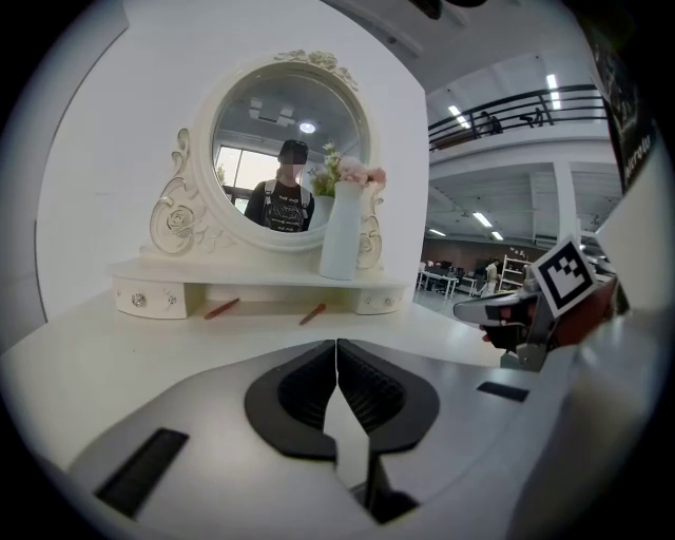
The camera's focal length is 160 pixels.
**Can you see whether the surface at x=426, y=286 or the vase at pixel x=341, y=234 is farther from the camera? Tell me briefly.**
The farther one is the surface at x=426, y=286.

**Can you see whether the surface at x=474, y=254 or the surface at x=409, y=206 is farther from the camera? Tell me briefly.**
The farther one is the surface at x=474, y=254.

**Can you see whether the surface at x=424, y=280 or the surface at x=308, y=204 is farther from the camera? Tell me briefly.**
The farther one is the surface at x=424, y=280.

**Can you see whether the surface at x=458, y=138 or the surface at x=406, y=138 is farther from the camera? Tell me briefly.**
The farther one is the surface at x=458, y=138.

